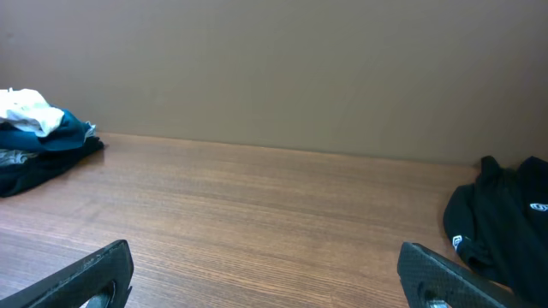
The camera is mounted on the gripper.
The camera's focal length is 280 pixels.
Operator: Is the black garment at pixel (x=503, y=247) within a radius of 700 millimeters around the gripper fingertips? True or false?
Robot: True.
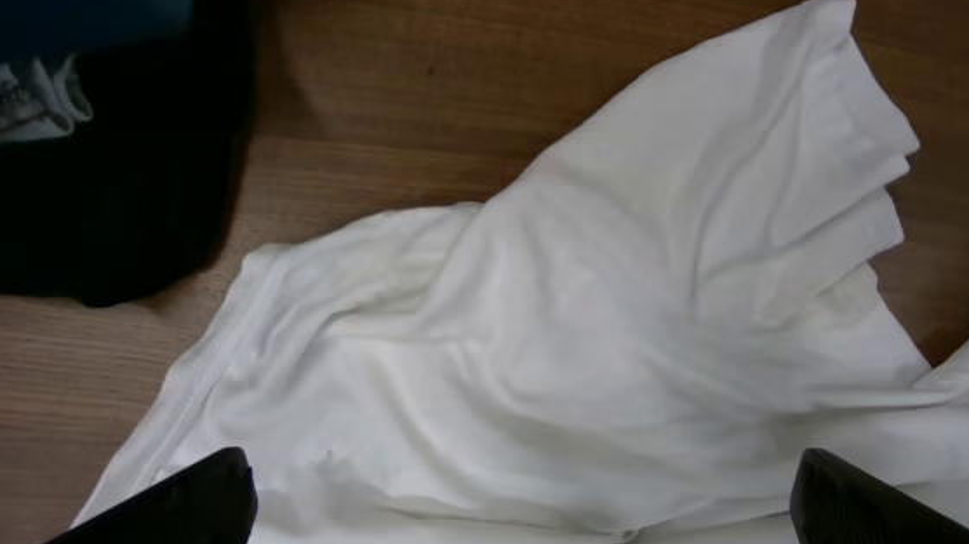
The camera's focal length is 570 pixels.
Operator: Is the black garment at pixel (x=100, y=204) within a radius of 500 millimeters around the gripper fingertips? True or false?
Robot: True.
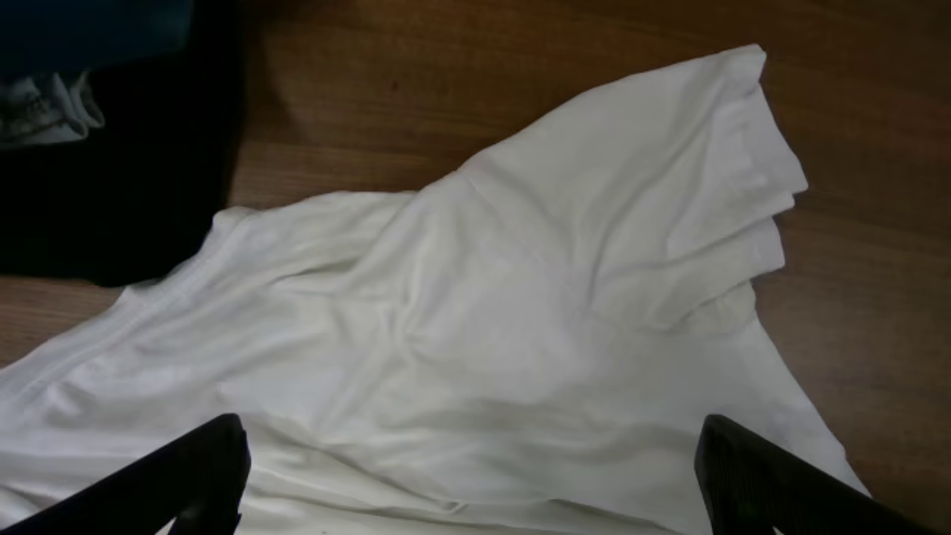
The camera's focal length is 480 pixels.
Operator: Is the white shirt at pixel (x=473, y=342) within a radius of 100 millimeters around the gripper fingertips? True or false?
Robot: False.
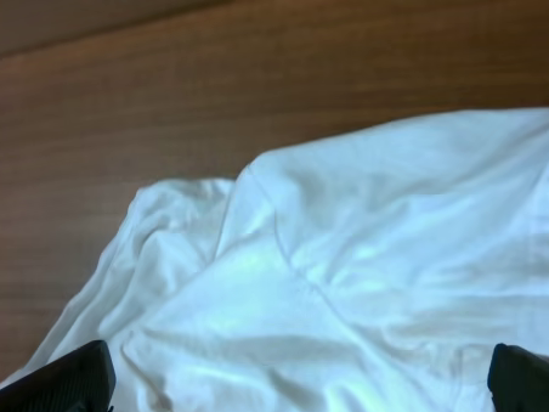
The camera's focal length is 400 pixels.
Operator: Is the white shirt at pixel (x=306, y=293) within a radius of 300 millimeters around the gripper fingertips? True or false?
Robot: True.
